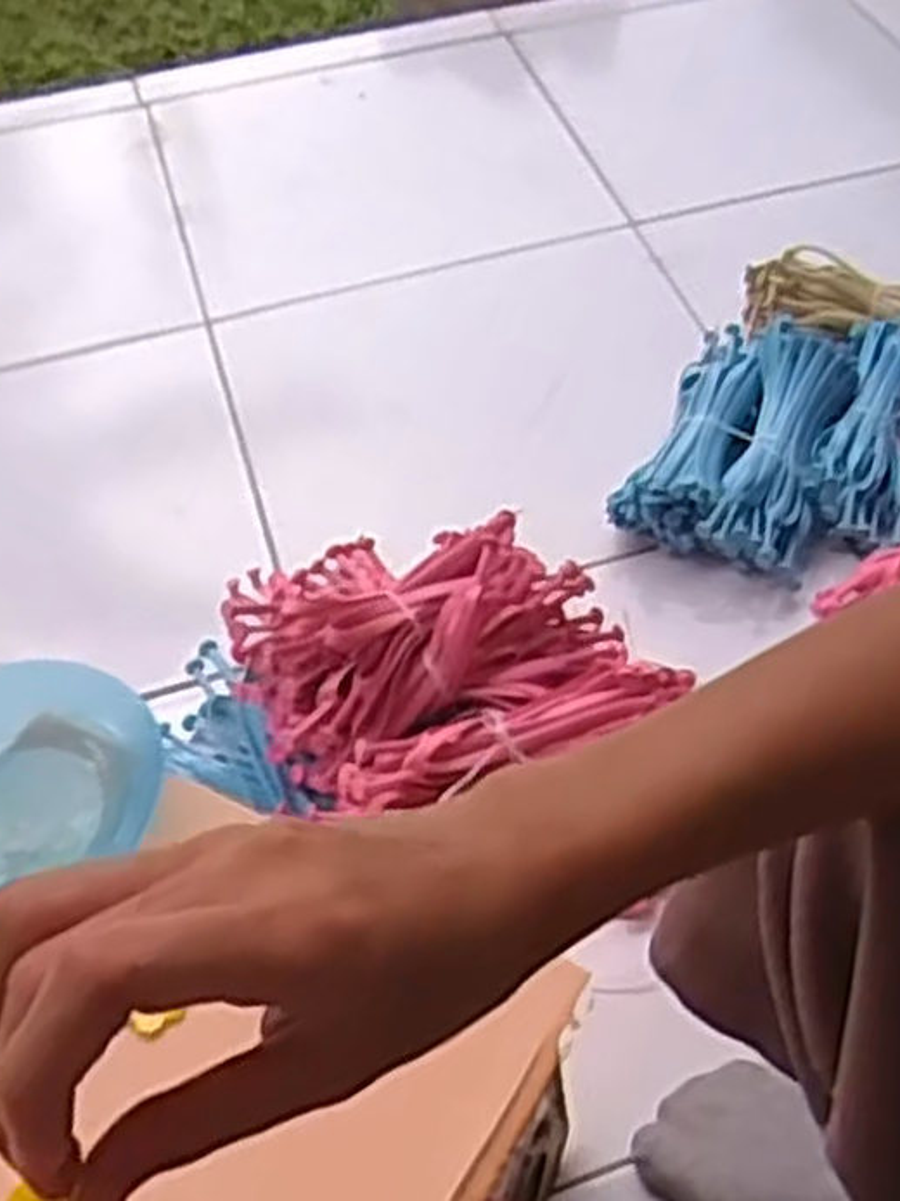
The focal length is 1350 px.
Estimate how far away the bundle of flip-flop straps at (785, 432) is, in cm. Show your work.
Edges: (818, 330), (746, 569)
Real size ~ 18.4 cm
Apparent size = sqrt((818 - 746)**2 + (569 - 330)**2) = 250 px
Depth = focal length * real size / apparent size = 1350 * 18.4 / 250 = 99.4 cm
